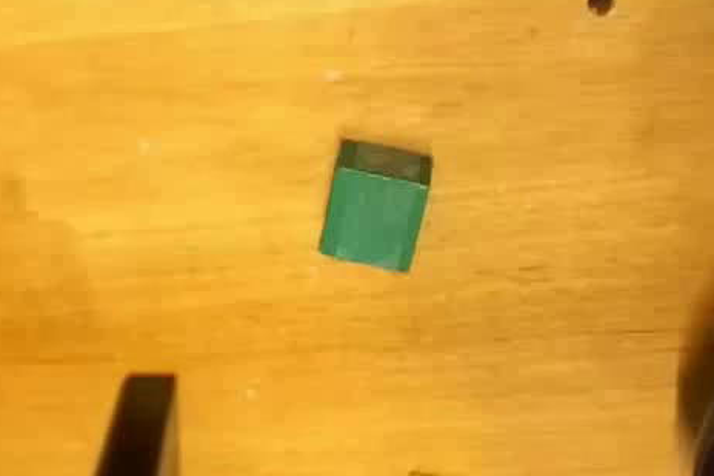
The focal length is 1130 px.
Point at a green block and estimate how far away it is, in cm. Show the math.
Pixel: (377, 202)
Edges: (365, 264), (387, 148)
Apparent size = √((387 − 365)² + (264 − 148)²) = 118 px
Actual size ≈ 4.6 cm
Depth = focal length × actual size / apparent size = 1130 × 4.6 / 118 = 44.1 cm
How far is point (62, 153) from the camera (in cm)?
47.6
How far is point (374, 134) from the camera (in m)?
0.45
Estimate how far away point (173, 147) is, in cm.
46.6
